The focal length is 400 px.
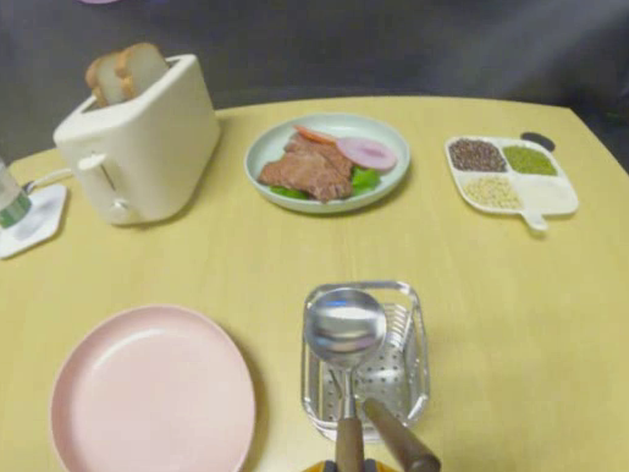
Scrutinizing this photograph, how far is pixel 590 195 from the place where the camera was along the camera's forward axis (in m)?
0.474

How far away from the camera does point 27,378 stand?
34.0 centimetres

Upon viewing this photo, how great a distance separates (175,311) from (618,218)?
56.4 centimetres

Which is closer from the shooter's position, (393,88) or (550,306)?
(550,306)

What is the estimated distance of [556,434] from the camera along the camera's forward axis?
25.0 centimetres

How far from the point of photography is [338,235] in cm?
44.4

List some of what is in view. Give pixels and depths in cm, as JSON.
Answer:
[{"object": "round wooden table", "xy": [602, 367], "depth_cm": 29.0}, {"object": "white coaster", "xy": [29, 223], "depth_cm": 53.2}]

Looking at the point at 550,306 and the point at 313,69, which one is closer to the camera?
the point at 550,306

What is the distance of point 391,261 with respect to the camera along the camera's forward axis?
41.0 cm

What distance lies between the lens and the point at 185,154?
489mm

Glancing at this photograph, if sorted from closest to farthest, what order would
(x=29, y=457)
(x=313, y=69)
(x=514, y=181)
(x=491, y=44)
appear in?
1. (x=29, y=457)
2. (x=514, y=181)
3. (x=491, y=44)
4. (x=313, y=69)

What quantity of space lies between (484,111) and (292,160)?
0.391 m

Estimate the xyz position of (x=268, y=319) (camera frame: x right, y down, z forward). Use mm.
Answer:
(-45, 90, 371)

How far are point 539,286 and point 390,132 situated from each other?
1.021 feet

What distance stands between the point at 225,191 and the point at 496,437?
452mm

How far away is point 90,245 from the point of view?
48.2cm

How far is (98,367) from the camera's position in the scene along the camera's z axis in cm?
33.7

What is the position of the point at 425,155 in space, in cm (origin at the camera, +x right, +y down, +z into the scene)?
(15.4, -13.6, 55.0)
